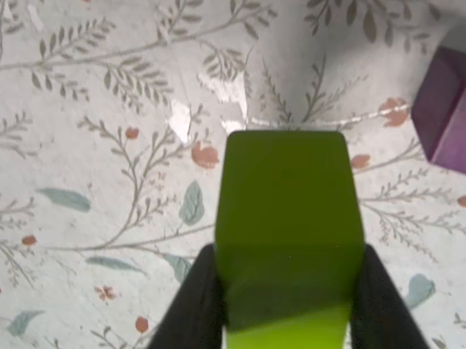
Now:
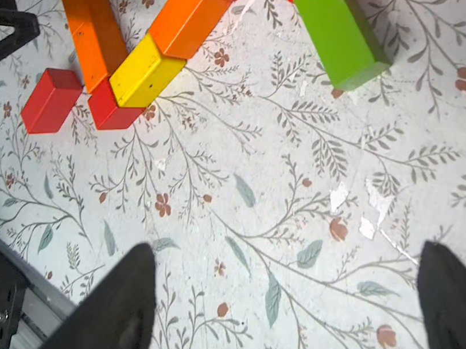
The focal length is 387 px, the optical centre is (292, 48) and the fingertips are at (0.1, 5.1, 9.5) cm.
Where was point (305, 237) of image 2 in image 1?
[175, 192]
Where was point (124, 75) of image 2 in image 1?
out of view
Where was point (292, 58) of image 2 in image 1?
out of view
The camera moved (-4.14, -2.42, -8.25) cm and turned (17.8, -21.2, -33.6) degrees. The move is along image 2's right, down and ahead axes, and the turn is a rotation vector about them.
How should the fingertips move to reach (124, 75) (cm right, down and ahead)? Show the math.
Same point in image 1: out of view, so can't triangulate
Estimated depth ≈ 31.5 cm
Right of the camera = (x − centre x) × depth ÷ focal length = (124 − 292) × 31.5 ÷ 387 = -13.7 cm
Down from the camera = (y − centre y) × depth ÷ focal length = (75 − 48) × 31.5 ÷ 387 = 2.2 cm
Offset = (right, down, depth) − fingertips = (-13.7, 2.2, 31.5) − (0.1, 5.1, 9.5) = (-13.8, -2.9, 22.0) cm
Would closing now pinch that exact spot? no
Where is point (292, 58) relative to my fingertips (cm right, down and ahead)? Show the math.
Same point in image 1: out of view, so can't triangulate
Estimated depth ≈ 27.1 cm
Right of the camera = (x − centre x) × depth ÷ focal length = (292 − 292) × 27.1 ÷ 387 = 0.0 cm
Down from the camera = (y − centre y) × depth ÷ focal length = (58 − 48) × 27.1 ÷ 387 = 0.7 cm
Offset = (right, down, depth) − fingertips = (0.0, 0.7, 27.1) − (0.1, 5.1, 9.5) = (-0.1, -4.4, 17.6) cm
Would closing now pinch that exact spot? no
